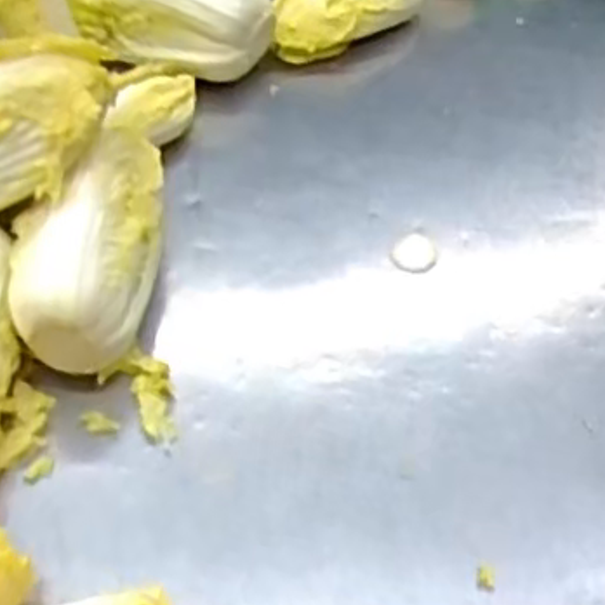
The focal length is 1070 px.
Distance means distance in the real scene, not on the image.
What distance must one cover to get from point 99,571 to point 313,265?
231 millimetres

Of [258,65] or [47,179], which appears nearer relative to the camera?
[47,179]

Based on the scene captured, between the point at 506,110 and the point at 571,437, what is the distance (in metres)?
0.260

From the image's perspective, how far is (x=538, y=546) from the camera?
1.768 feet

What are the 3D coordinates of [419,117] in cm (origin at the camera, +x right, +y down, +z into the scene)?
(8.1, -12.8, 73.4)

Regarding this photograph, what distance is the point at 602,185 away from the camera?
2.293 ft

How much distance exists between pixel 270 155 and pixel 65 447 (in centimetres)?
25.2

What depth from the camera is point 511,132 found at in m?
0.726

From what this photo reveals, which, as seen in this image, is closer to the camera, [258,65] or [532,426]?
[532,426]

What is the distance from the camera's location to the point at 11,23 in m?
0.690

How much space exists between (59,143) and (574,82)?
0.389 m

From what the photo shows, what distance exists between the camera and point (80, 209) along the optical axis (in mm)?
553

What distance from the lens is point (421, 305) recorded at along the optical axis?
0.633 metres

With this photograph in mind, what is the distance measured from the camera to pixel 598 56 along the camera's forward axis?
30.75 inches

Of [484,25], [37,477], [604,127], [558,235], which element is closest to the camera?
[37,477]

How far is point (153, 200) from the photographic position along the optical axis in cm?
60.1

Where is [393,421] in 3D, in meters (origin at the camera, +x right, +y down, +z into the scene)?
(0.048, 0.062, 0.570)

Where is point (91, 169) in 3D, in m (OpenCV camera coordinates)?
(-0.114, -0.071, 0.567)

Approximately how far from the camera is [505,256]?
63.9 centimetres

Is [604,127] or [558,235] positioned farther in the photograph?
[604,127]

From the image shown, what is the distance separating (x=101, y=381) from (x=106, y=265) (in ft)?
0.218

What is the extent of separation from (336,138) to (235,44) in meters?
0.093

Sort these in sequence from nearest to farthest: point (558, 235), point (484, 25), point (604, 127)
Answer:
point (558, 235) → point (604, 127) → point (484, 25)
